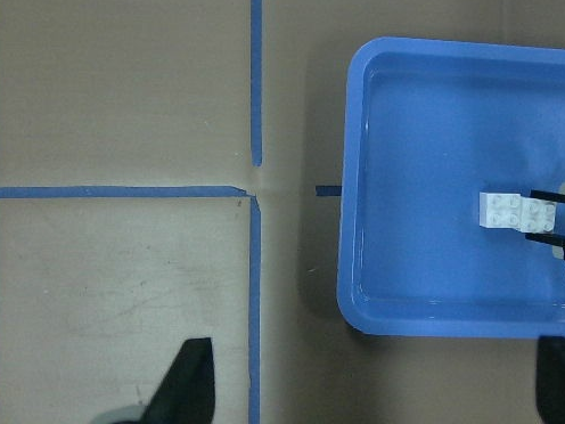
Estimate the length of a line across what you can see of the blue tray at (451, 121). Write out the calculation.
Real span ≈ 26.3 cm
Opposite edges: (504, 336), (524, 48)
Span in the image = √((524 − 504)² + (336 − 48)²) = 289 px
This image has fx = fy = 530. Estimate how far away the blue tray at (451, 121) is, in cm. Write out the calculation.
Depth = focal length × real span / span in the image = 530 × 26.3 / 289 = 48.2 cm
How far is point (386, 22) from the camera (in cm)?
50.5
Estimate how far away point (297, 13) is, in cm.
49.7
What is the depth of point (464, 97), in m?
0.509
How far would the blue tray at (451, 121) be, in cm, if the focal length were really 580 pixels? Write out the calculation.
Depth = focal length × real span / span in the image = 580 × 26.3 / 289 = 52.8 cm
